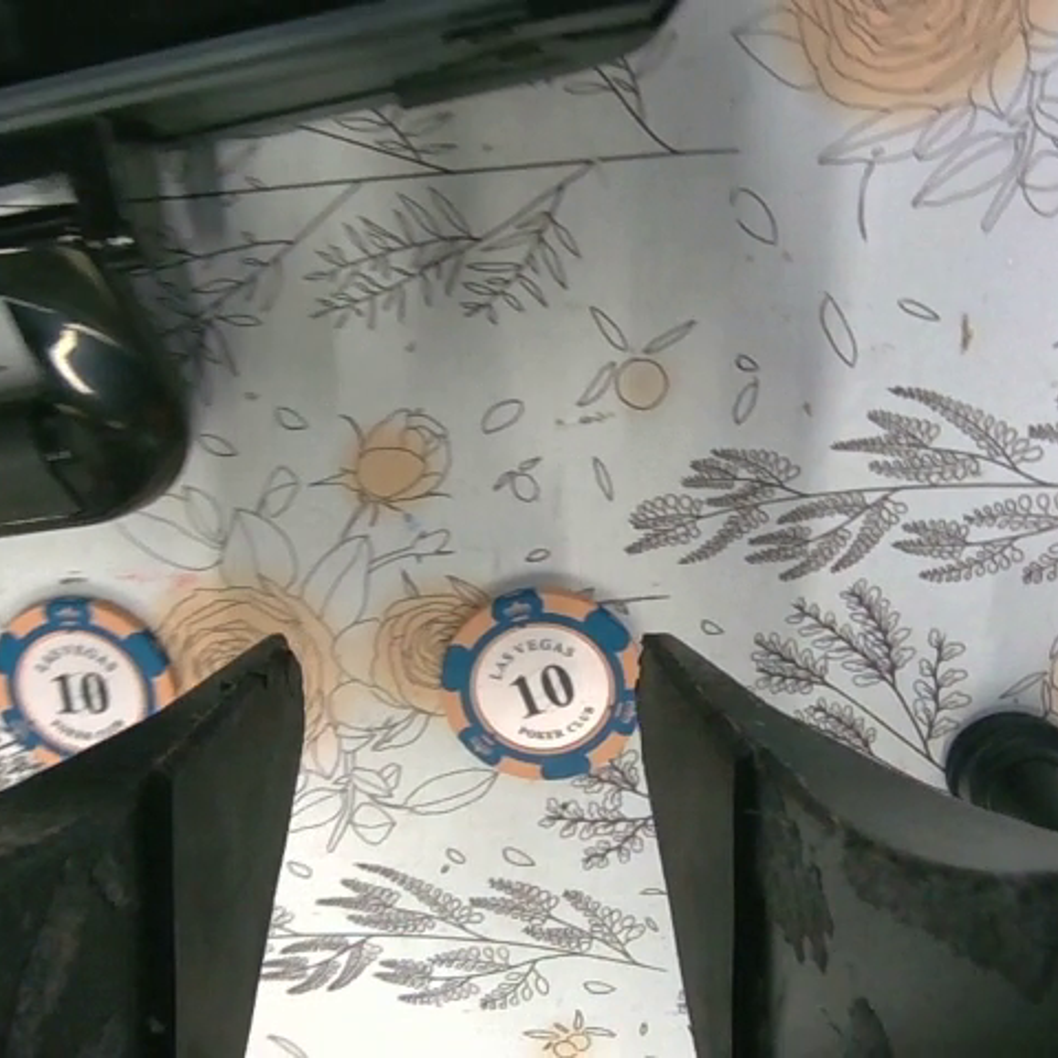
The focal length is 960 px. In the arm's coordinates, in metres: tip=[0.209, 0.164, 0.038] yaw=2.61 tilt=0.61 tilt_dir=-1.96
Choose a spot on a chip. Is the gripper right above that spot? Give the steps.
Chip: at (538, 671)
Spot straight below the gripper: (490, 586)
Gap right in the image ≈ 0.009 m
Gap up in the image ≈ -0.016 m
Image right, in the arm's axes = (cos(yaw), sin(yaw)) = (cos(2.61), sin(2.61)) = (-0.862, 0.507)
Image up, in the arm's axes = (-sin(yaw), cos(yaw)) = (-0.507, -0.862)
Move = gap right × image right + gap up × image up = 0.009 × (-0.862, 0.507) + (-0.016) × (-0.507, -0.862) = (0.000, 0.018) m
New position = tip + move = (0.209, 0.164) + (0.000, 0.018) = (0.209, 0.182) m
Distance to move = √(0.000² + 0.018²) = 0.018 m
Lined up (within 0.02 m)? 0.018 < 0.02, so yes
